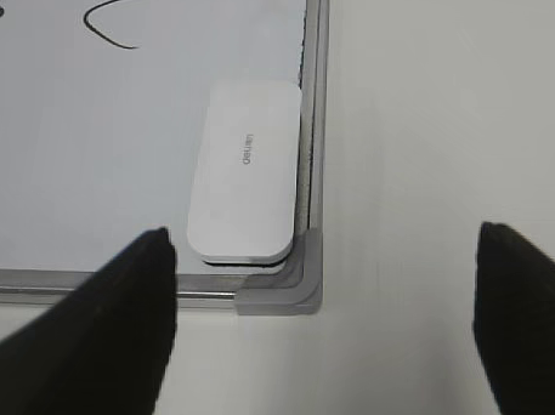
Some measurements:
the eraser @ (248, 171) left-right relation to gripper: left
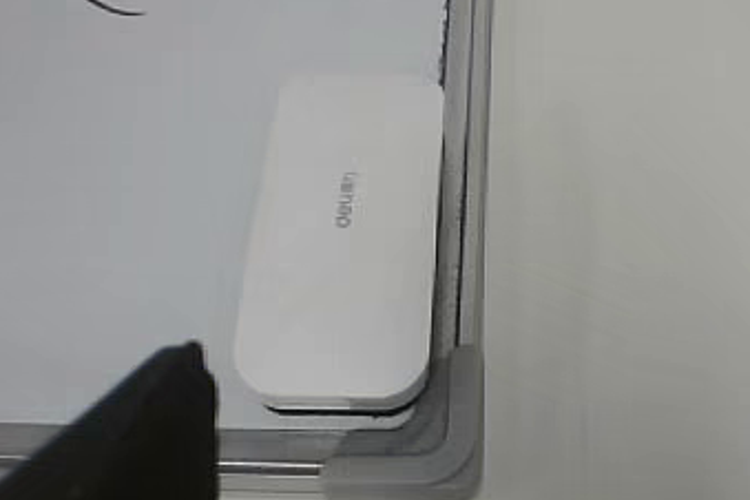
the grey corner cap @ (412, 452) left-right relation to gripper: left
